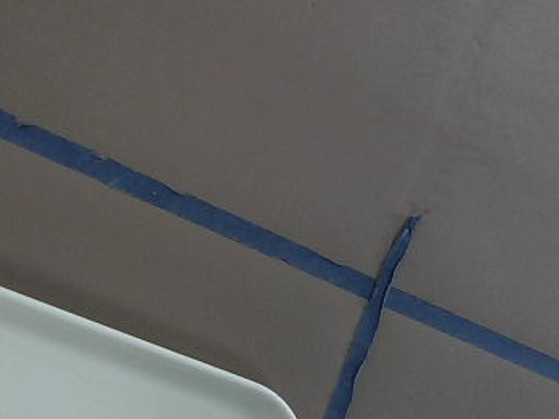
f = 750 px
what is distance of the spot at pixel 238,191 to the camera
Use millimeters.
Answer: 313 mm
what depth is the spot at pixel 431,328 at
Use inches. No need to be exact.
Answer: 13 in
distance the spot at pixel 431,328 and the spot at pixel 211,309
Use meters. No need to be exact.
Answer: 0.10 m
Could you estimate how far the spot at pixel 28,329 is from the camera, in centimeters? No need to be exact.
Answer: 28 cm
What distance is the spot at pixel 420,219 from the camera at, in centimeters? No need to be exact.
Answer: 34 cm
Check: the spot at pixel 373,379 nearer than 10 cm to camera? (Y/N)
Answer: N
